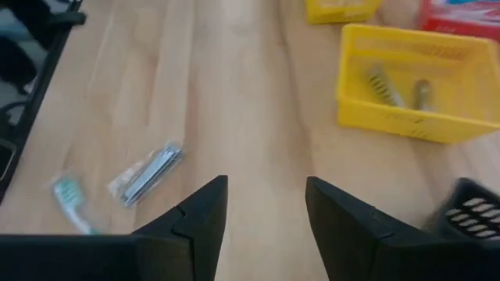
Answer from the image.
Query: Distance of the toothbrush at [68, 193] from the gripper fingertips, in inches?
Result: 10 inches
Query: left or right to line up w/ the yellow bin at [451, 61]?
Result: right
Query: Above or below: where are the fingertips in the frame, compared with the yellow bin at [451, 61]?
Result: below
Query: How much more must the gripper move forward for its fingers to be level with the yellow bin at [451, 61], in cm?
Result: 20 centimeters
